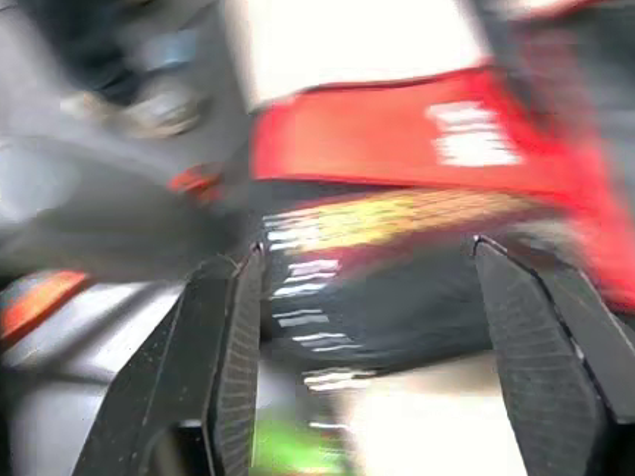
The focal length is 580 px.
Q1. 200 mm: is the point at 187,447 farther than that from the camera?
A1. No.

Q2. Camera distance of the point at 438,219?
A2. That's 216 mm.

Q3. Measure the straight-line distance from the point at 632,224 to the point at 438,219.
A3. That's roughly 71 mm.

